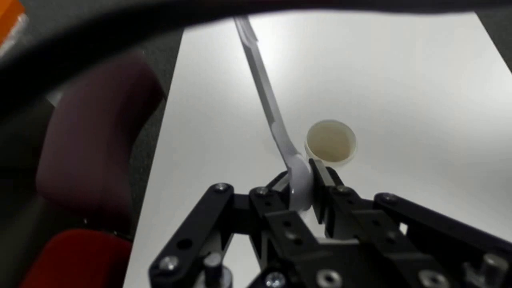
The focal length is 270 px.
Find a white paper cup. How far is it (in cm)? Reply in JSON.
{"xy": [331, 143], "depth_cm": 45.4}
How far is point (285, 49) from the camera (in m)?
0.665
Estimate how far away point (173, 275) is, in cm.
7.9
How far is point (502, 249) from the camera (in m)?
0.090
